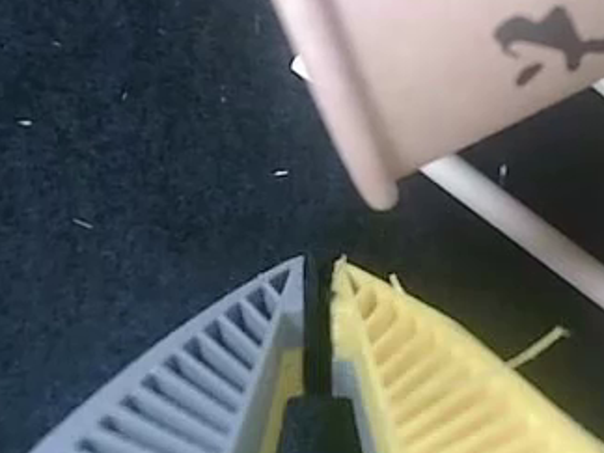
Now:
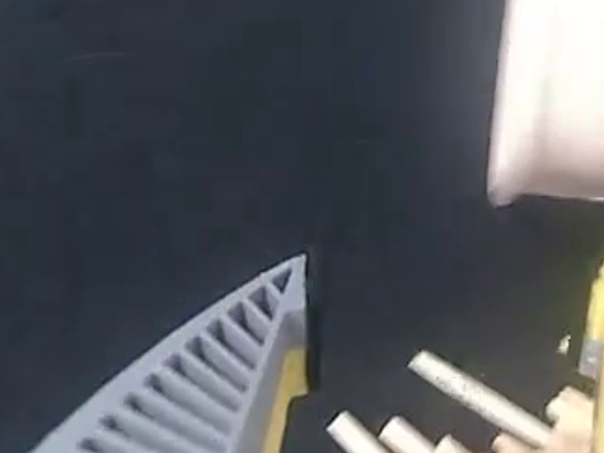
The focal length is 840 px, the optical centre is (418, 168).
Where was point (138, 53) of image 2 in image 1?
out of view
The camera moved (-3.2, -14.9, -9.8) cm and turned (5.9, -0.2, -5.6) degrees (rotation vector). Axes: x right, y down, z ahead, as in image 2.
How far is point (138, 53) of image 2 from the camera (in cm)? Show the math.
Match in image 1: out of view, so can't triangulate
Estimated depth ≈ 26.6 cm
